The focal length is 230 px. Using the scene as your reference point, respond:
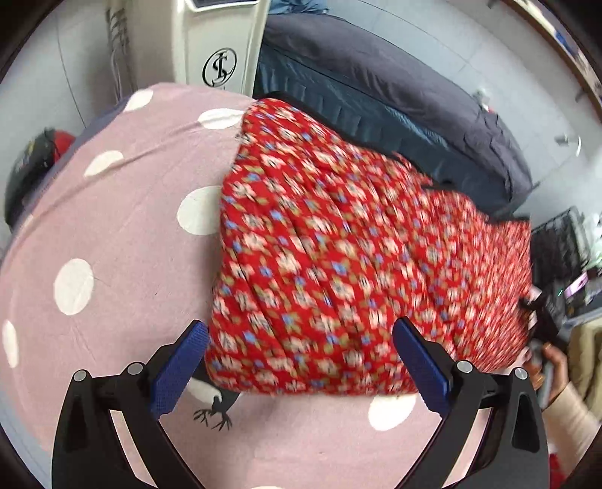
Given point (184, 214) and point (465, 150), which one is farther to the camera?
point (465, 150)

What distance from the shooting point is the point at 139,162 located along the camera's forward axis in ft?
0.778

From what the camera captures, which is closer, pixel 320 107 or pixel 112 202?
pixel 112 202

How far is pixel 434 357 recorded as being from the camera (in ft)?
0.237

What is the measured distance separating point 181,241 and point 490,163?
1.036 meters

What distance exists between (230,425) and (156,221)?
0.229 m

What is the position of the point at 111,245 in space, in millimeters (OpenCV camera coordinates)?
(-212, -9, 196)

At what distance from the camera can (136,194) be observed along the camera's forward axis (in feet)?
0.730

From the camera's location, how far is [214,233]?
0.774 ft

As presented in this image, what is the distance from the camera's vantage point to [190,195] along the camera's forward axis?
0.792 ft

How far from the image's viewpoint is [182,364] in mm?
77

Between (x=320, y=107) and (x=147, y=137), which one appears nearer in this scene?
(x=147, y=137)

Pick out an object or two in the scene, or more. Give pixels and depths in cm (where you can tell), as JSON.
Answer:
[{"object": "red floral padded garment", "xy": [361, 271]}, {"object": "pink dotted cover", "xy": [124, 233], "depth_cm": 20.5}]

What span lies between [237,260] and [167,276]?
11.0cm

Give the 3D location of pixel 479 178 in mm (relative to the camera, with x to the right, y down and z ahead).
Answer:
(758, -317, 724)

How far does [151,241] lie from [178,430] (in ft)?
0.675

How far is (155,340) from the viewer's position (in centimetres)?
18.0

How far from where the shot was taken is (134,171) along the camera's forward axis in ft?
0.759
